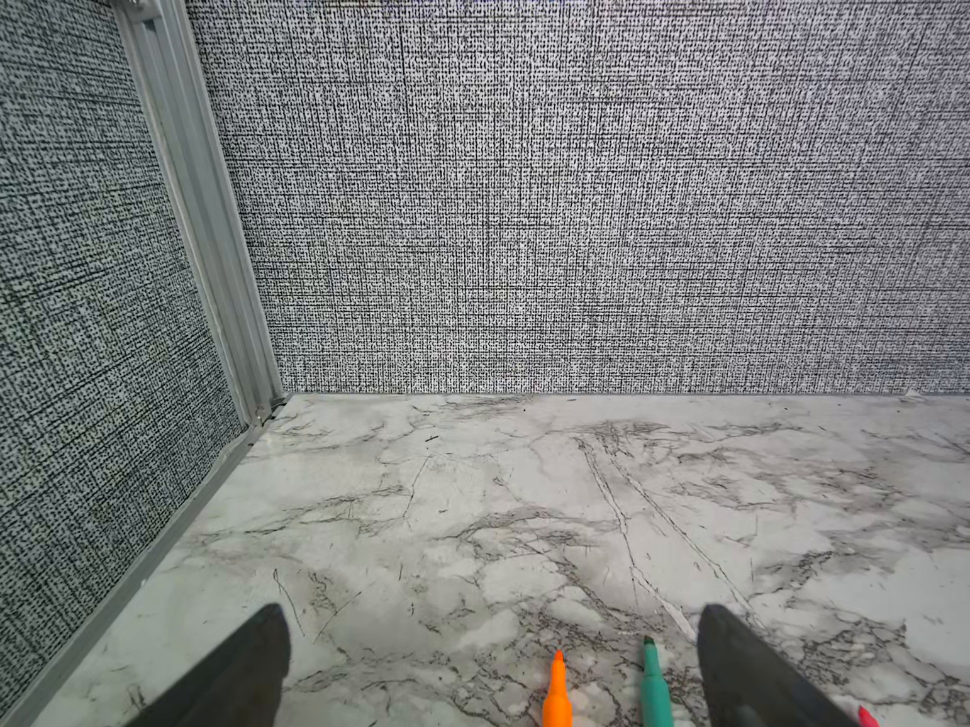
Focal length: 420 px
The arm's lateral step to align the jaws with the orange pen at 555,705 is 3.4 cm to the right.
The forward offset of the orange pen at 555,705 from the gripper's fingertips along the gripper's axis is 6.2 cm.
